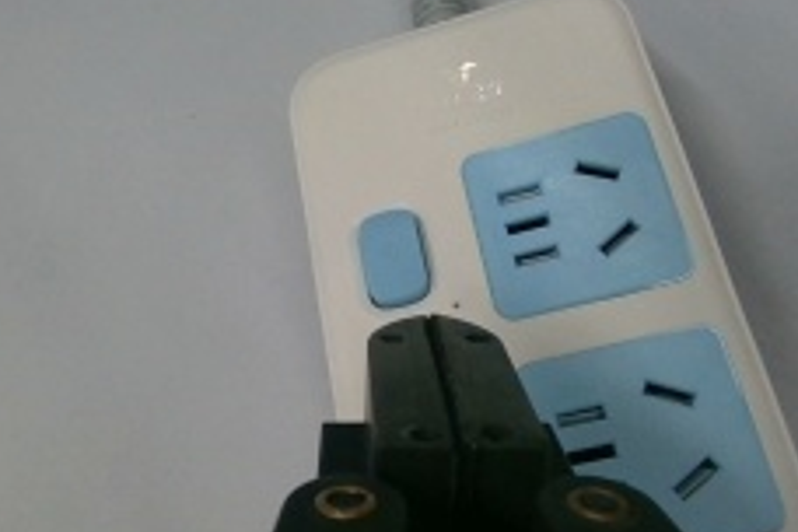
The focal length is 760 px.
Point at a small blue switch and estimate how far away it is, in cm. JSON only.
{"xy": [393, 257], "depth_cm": 14.0}
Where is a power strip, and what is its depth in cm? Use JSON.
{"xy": [505, 211], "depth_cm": 13.8}
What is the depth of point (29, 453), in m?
0.182
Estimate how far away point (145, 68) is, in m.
0.210
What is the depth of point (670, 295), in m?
0.126
